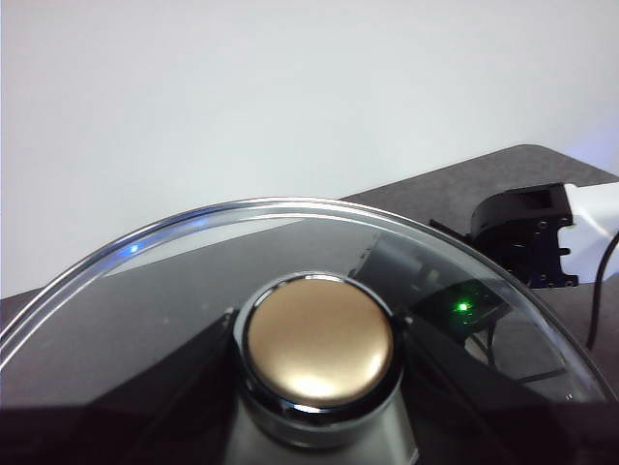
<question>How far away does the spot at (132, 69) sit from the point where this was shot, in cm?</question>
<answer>69 centimetres</answer>
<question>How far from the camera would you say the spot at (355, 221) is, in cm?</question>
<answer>22 centimetres</answer>
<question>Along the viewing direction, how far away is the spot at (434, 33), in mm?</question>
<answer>906 millimetres</answer>
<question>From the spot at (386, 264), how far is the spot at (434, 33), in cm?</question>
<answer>84 centimetres</answer>
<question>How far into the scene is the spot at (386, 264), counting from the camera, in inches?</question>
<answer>8 inches</answer>
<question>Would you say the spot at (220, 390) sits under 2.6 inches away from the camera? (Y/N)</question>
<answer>N</answer>
